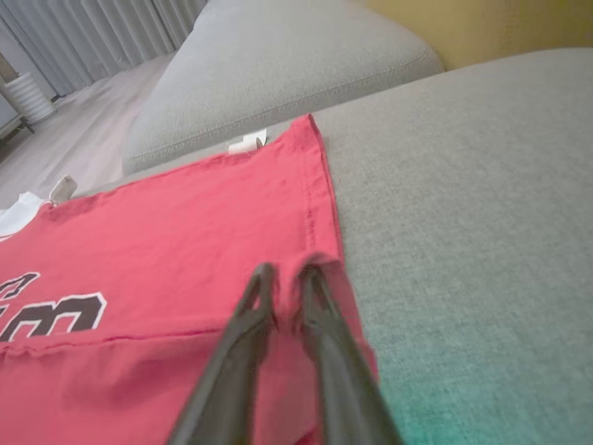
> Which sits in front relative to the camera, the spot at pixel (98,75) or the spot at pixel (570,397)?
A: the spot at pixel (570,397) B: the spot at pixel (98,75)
A
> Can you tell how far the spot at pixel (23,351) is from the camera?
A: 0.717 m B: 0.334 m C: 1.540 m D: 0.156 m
D
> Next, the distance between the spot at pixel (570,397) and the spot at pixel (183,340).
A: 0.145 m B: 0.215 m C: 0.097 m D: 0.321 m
A
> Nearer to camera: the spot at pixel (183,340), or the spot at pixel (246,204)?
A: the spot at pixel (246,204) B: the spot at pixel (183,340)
B
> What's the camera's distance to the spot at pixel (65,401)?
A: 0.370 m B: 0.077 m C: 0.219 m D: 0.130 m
D
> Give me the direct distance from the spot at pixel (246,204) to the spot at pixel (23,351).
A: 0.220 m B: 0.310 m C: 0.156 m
C
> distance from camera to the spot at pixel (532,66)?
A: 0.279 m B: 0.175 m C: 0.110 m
A
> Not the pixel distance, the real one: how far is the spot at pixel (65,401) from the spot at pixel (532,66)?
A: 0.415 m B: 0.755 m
A
